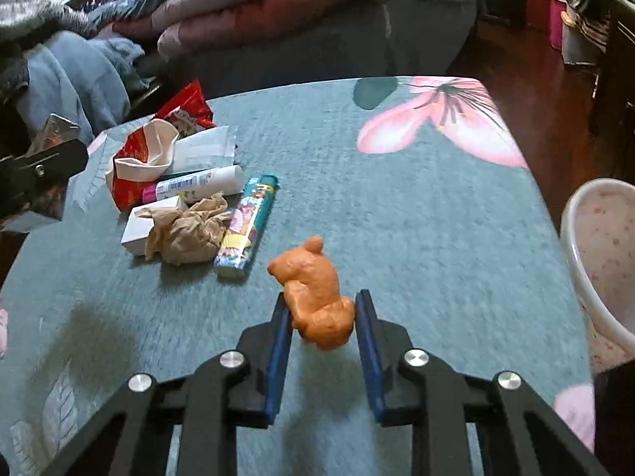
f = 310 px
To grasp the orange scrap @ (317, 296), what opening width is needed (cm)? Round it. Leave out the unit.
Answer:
2
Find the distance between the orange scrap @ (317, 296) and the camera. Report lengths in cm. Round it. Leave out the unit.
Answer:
11
